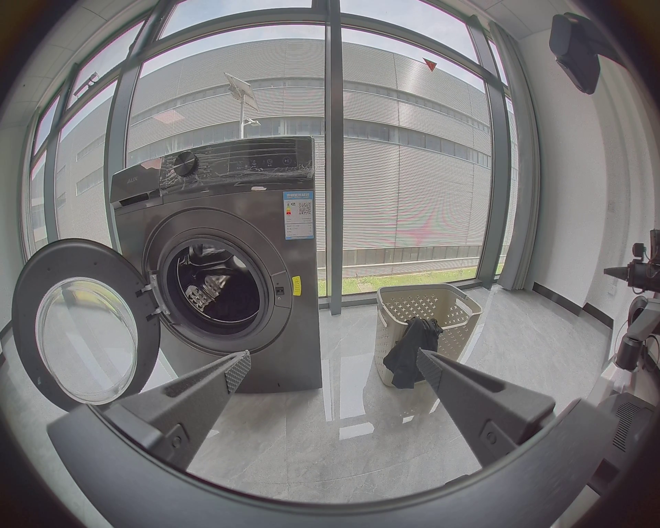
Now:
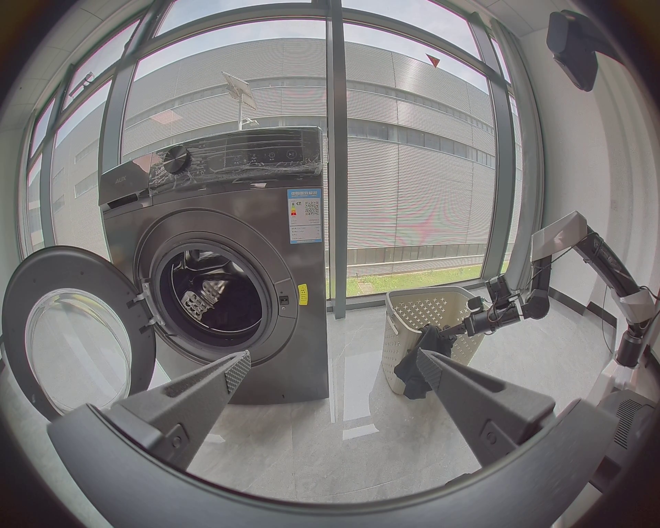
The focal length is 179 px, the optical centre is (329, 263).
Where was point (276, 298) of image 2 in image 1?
[272, 289]
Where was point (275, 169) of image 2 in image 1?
[273, 174]
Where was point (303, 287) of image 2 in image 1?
[297, 279]
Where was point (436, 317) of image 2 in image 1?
[427, 313]
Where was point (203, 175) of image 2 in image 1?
[209, 178]
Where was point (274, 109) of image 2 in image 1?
[274, 112]
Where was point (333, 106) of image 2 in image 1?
[330, 108]
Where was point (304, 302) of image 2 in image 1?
[297, 293]
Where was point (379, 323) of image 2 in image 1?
[373, 319]
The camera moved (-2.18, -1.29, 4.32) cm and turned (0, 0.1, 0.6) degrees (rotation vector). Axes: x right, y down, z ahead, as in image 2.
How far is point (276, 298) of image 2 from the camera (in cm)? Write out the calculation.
Match in image 1: (272, 289)
Lens distortion: small
With the camera's turn undone = (272, 289) rotated by (0, -0.1, -0.6) degrees = (272, 290)
Shift in y = 290 - 298 = -8 px, too small to triangulate
Estimated depth ≈ 41.2 cm
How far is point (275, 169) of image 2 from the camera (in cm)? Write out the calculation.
Match in image 1: (273, 174)
Lens distortion: too large to triangulate
Estimated depth ≈ 30.5 cm
